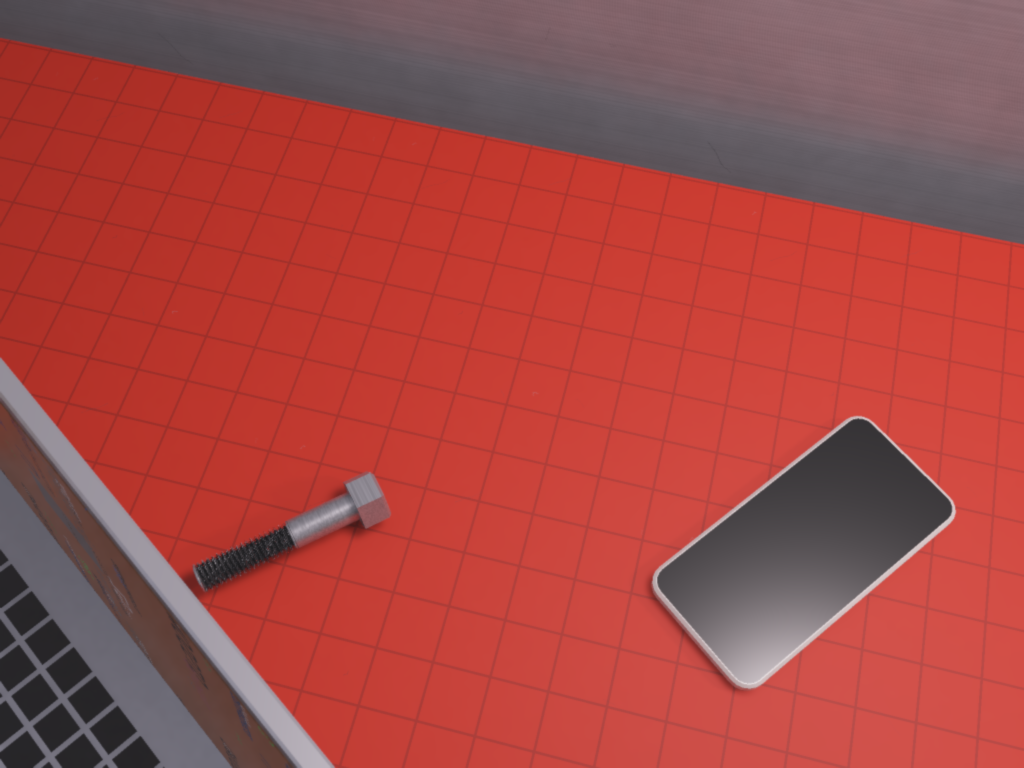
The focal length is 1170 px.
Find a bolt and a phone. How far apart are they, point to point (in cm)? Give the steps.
Bolt: at (300, 530), depth ≈ 58.6 cm
Phone: at (801, 551), depth ≈ 59.4 cm
Gap in the image plane ≈ 25.4 cm
Depth gap = 59.4 − 58.6 = 0.8 cm
Distance = √(gap in the image plane² + depth gap²) = √(25.4² + 0.8²) = 25.4 cm
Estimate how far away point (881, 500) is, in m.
0.606
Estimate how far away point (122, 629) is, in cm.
57.1
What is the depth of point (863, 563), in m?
0.591
